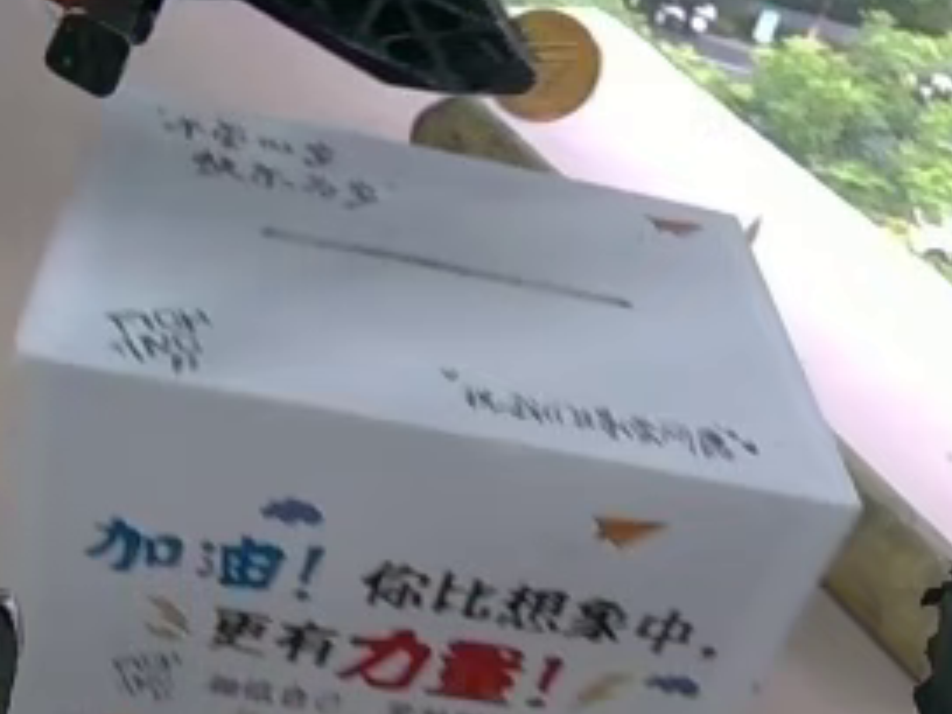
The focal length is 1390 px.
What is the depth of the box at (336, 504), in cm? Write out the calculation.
Real size ≈ 17.2 cm
Edge pixels: (15, 463), (824, 568)
Size in pixels = √((824 − 15)² + (568 − 463)²) = 816 px
Depth = focal length × real size / size in pixels = 1390 × 17.2 / 816 = 29.3 cm
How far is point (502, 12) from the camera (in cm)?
31.5
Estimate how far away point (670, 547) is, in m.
0.295
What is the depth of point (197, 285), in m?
0.290
